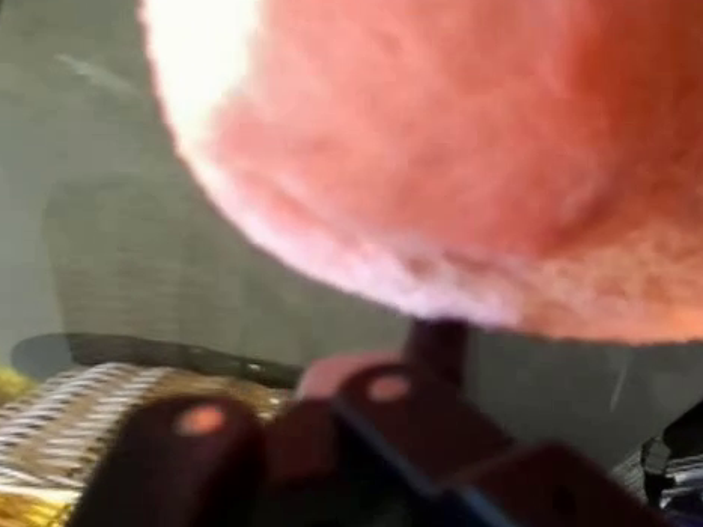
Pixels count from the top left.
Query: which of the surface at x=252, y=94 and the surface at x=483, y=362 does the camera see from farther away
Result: the surface at x=483, y=362
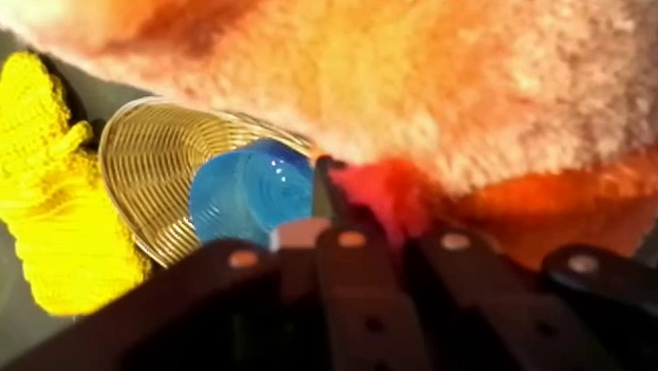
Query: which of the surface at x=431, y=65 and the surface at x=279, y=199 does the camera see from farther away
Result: the surface at x=279, y=199
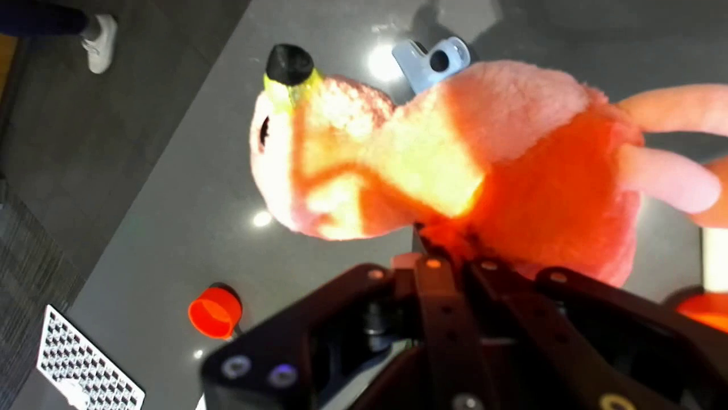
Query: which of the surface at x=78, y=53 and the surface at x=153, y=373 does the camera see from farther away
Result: the surface at x=78, y=53
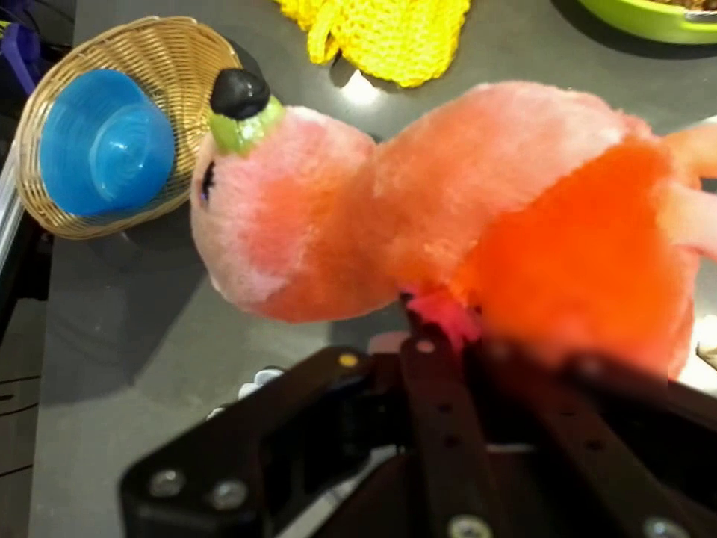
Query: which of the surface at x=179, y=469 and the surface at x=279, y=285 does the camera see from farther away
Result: the surface at x=279, y=285
